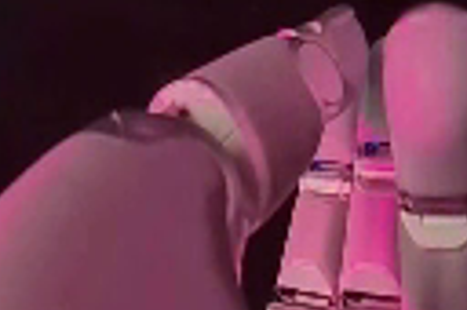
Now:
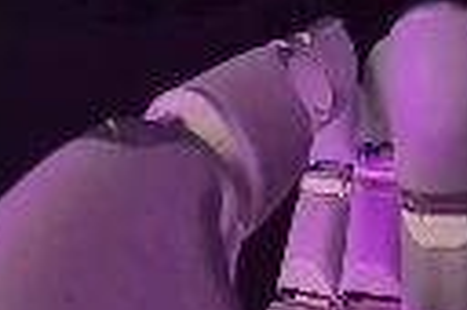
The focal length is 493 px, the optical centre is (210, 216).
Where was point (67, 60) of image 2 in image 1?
[75, 4]
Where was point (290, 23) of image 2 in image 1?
out of view
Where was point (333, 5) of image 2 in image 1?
out of view
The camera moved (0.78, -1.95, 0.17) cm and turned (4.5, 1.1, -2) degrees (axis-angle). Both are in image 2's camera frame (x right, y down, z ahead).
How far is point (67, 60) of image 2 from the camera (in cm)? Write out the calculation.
In image 1: (75, 4)
Lens distortion: too large to triangulate
Depth ≈ 74.8 cm
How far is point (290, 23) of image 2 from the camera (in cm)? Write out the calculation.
In image 1: out of view, so can't triangulate
Depth ≈ 65.4 cm
